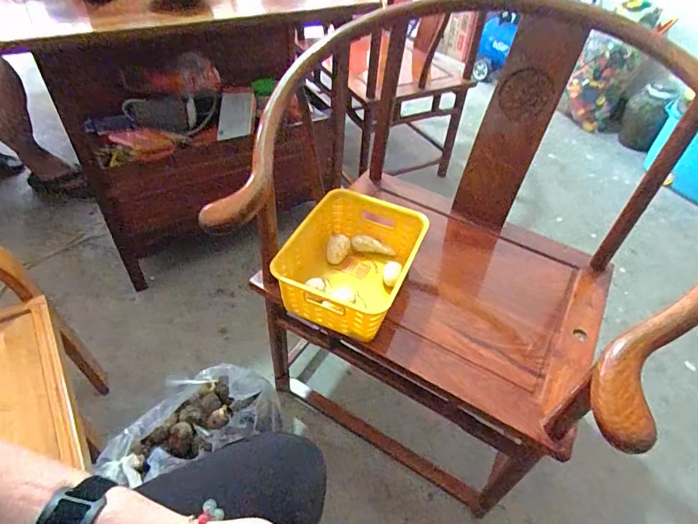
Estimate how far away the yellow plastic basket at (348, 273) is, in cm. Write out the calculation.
Endpoints: (371, 196), (313, 323)
Real size ≈ 24.1 cm
Apparent size = √((371 − 313)² + (323 − 196)²) = 140 px
Focal length ≈ 430 px
Distance from the camera = focal length × real size ÷ apparent size = 430 × 24.1 ÷ 140 = 74.0 cm
